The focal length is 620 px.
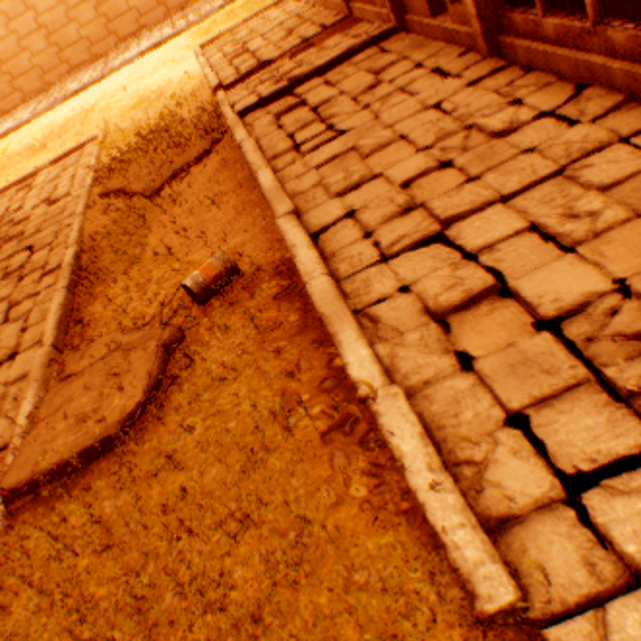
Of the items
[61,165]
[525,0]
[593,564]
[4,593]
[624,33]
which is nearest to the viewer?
[593,564]

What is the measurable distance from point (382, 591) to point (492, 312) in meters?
3.37

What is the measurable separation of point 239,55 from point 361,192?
16.1m

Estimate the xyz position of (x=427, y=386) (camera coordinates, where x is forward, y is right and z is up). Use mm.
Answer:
(6685, 1023, -645)

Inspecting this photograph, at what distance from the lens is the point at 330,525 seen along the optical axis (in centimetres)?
553

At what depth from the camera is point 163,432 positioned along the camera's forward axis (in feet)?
25.0

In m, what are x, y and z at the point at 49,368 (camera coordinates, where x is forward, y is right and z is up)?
(11.29, -5.24, -0.92)

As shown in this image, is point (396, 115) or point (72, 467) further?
point (396, 115)

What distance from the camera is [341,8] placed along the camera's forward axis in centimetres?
2166

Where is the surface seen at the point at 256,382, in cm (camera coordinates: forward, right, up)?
(755, -83, -73)

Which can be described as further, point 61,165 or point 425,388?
point 61,165

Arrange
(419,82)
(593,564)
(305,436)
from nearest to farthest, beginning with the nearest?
(593,564) < (305,436) < (419,82)

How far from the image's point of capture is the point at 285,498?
5617mm

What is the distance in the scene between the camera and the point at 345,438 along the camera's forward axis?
20.7 ft

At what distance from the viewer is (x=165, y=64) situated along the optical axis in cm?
2905

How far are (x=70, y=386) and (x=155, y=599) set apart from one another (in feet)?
16.6

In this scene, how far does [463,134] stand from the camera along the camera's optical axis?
1069 centimetres

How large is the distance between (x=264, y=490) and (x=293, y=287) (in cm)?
391

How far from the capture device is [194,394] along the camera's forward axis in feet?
26.3

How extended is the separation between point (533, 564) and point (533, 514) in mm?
418

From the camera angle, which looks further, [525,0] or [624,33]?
[525,0]

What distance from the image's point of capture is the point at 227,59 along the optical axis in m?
24.4

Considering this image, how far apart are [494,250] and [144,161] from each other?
14545mm
